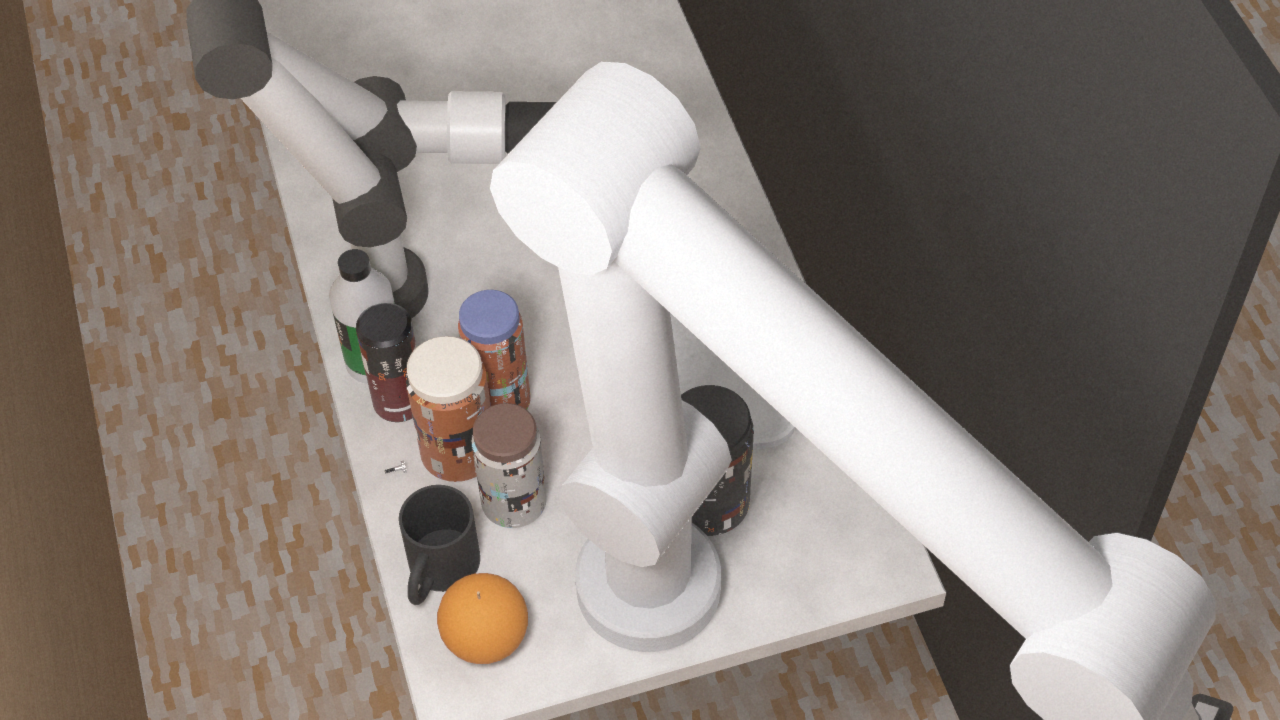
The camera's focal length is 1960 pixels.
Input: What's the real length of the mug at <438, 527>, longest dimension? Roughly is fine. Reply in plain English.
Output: I'd put the mug at <438, 527> at 0.1 metres.
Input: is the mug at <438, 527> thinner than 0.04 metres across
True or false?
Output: false
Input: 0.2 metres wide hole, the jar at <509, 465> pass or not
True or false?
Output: true
